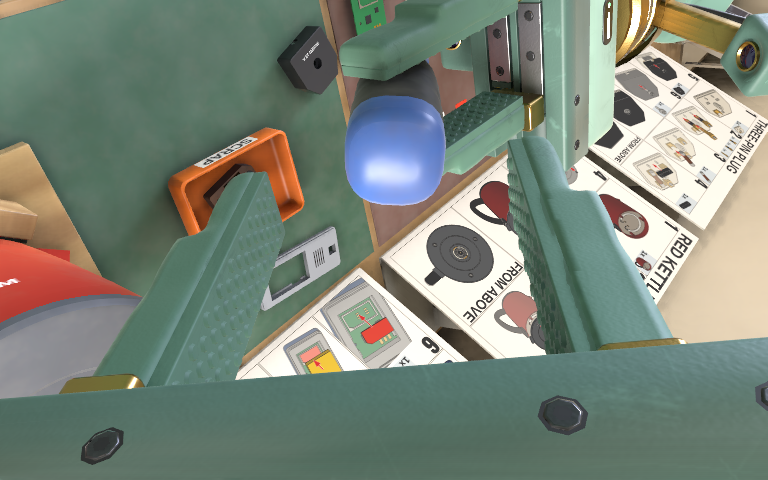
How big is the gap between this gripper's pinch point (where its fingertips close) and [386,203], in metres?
0.02

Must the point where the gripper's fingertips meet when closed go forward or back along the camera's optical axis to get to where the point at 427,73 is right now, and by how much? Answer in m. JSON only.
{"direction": "forward", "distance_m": 0.042}

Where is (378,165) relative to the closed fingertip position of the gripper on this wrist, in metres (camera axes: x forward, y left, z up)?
(0.011, 0.003, 0.008)

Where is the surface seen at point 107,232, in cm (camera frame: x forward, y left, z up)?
(45.4, 21.8, 0.6)

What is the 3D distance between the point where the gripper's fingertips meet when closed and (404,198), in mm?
20

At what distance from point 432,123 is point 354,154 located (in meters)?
0.02

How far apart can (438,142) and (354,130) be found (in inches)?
0.95

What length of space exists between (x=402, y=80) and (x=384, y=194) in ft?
0.12

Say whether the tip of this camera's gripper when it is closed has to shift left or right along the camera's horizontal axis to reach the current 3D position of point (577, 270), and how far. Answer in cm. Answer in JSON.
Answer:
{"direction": "right", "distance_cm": 3.1}

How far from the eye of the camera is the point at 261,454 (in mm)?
60

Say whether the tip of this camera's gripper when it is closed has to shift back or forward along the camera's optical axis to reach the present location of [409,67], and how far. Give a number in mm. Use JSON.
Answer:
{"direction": "forward", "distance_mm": 31}

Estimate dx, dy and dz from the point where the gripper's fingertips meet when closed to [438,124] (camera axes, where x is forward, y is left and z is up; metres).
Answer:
(0.012, -0.014, 0.019)

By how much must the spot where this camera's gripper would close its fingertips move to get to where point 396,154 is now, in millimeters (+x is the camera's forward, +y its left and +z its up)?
(9, -2, 10)

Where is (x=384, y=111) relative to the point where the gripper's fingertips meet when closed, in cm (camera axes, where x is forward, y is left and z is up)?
(0.9, 0.1, 2.2)

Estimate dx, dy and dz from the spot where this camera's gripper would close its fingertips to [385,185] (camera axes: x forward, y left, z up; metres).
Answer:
(0.015, 0.001, 0.002)

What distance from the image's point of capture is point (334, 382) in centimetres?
6.7

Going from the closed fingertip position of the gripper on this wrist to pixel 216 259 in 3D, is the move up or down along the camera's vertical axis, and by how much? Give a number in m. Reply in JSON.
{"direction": "down", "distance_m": 0.018}

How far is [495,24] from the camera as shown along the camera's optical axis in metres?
0.24

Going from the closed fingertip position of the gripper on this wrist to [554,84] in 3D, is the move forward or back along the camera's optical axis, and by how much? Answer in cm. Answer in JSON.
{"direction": "forward", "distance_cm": 8.3}

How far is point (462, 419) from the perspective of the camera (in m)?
0.06
